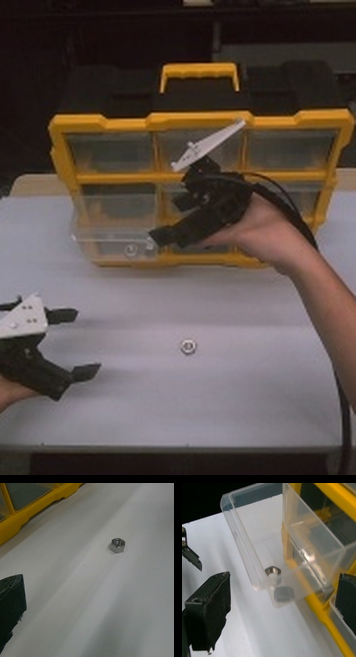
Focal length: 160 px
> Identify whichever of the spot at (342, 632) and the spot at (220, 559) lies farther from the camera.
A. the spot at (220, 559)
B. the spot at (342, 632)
A
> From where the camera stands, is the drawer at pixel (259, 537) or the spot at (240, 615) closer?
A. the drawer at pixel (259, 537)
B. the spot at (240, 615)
A
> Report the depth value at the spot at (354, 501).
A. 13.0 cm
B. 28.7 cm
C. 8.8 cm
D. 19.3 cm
A
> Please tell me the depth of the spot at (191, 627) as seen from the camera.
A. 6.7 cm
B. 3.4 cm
A
